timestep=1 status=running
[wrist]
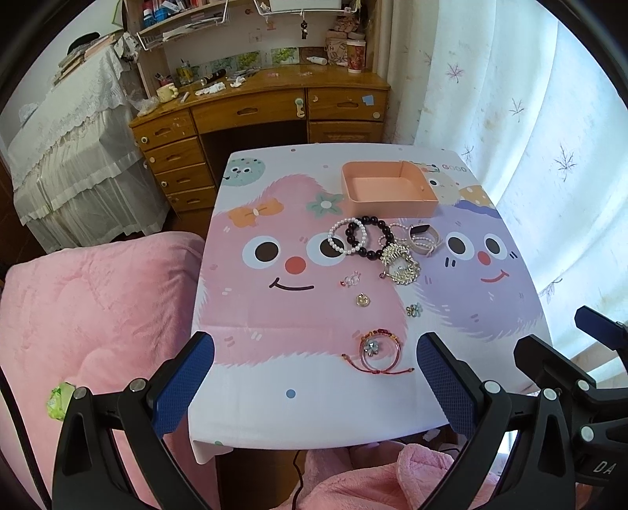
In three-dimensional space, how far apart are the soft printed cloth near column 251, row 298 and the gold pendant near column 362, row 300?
About 17.0 centimeters
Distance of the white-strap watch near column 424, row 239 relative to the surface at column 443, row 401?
About 38.5 centimeters
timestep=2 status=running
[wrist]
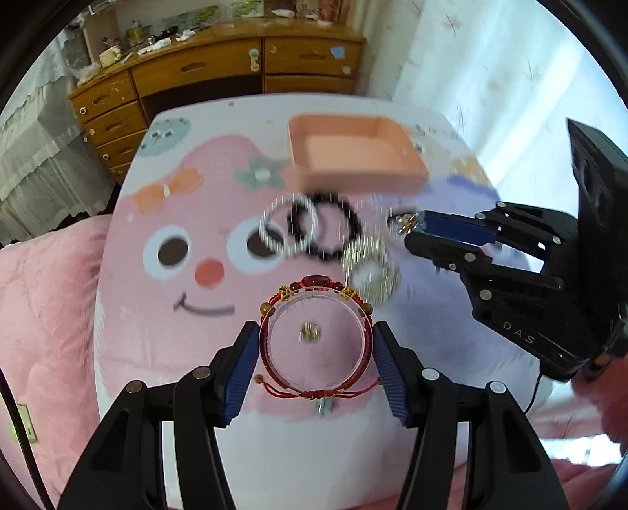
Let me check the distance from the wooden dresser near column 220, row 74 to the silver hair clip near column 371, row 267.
About 84.0 centimeters
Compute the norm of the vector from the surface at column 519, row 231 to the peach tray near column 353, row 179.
About 19.5 centimeters
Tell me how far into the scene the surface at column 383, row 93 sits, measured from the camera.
About 55.1 centimeters
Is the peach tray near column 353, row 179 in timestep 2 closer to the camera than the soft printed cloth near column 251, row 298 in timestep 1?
Yes
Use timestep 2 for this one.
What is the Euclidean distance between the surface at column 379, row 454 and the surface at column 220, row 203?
About 34.0 centimeters
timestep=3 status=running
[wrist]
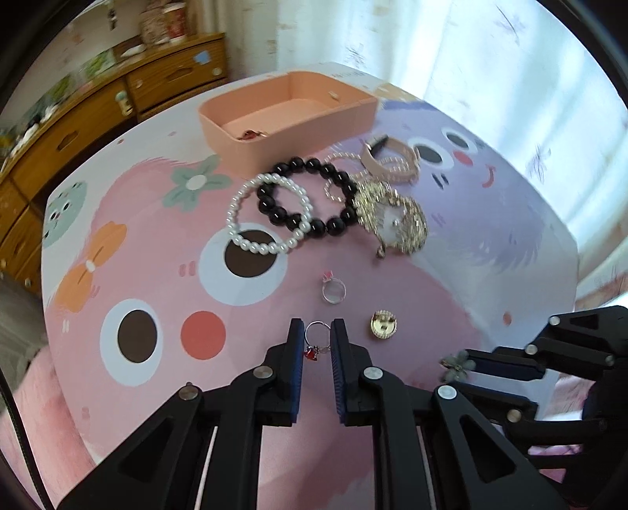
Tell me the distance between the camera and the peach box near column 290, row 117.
About 26.5 centimeters
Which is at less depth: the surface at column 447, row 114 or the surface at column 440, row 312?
The surface at column 440, row 312
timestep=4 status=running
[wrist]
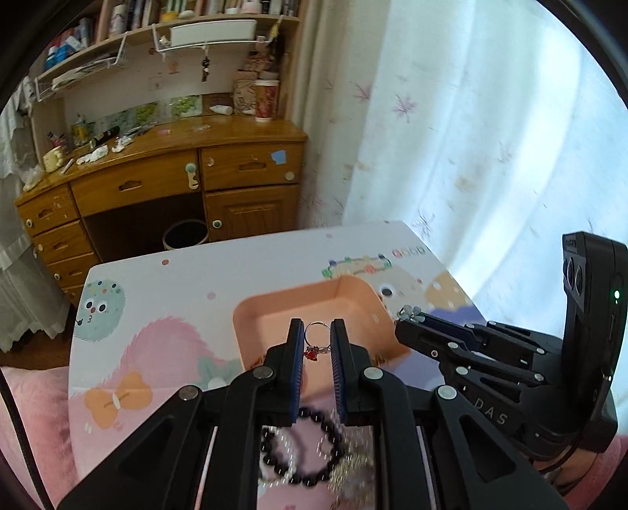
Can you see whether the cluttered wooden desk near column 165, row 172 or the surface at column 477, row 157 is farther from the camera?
The cluttered wooden desk near column 165, row 172
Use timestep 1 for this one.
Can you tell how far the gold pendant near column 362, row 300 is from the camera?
About 35.7 centimeters
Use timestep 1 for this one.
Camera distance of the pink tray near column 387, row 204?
About 40.8 centimeters
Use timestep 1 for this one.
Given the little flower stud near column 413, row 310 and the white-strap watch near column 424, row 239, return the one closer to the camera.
The little flower stud
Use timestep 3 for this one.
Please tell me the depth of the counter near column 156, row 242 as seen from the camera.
About 17.5 centimeters
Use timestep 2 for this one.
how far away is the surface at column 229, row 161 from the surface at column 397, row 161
About 25.3 centimeters
